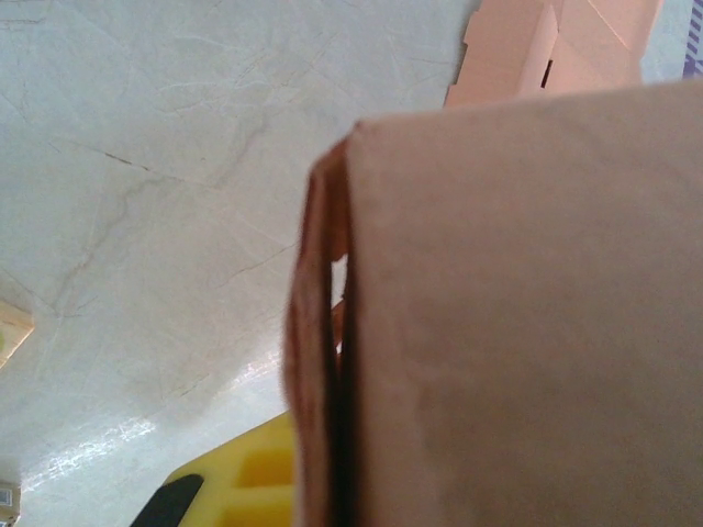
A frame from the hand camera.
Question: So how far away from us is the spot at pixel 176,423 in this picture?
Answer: 0.217 m.

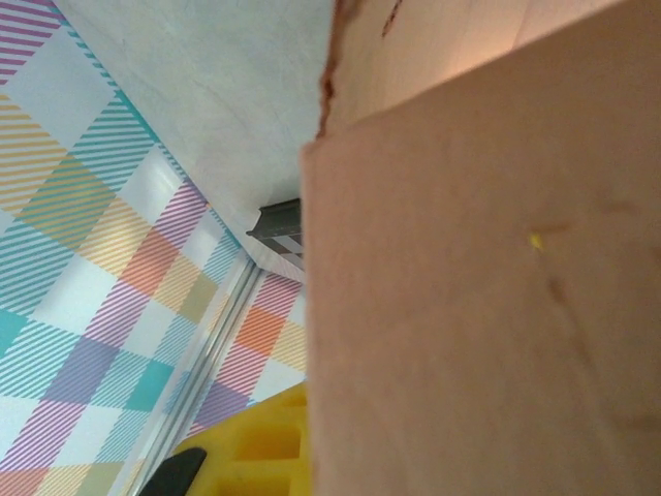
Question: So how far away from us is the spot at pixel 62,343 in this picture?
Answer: 0.514 m.

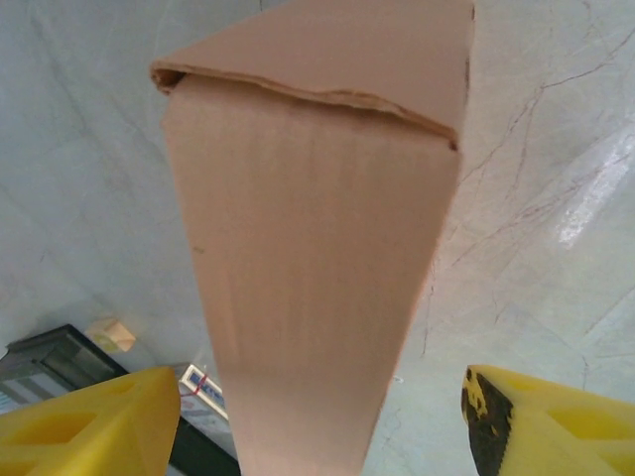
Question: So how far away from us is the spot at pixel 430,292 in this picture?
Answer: 0.197 m.

